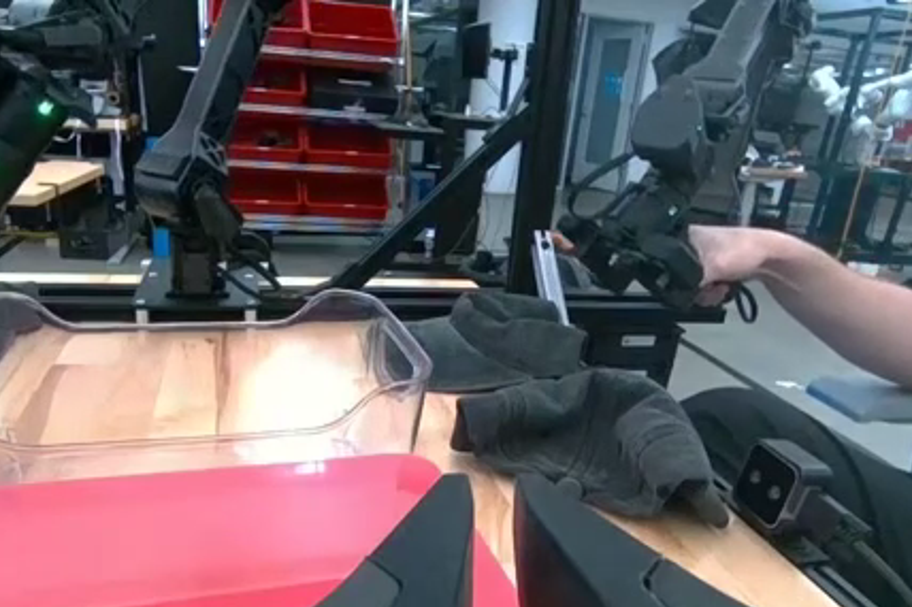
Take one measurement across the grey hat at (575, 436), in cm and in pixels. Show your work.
Physical span ~ 16.5 cm
Edge pixels: (456, 422), (706, 453)
Span in the image = sqrt((706 - 456)**2 + (453 - 422)**2) = 252 px
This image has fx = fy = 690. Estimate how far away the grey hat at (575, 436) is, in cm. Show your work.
Depth = focal length * physical span / span in the image = 690 * 16.5 / 252 = 45.2 cm
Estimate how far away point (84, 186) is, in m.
2.183
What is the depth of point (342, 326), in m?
0.472
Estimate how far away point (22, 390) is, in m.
0.387
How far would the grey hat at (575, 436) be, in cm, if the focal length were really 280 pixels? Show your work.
Depth = focal length * physical span / span in the image = 280 * 16.5 / 252 = 18.3 cm
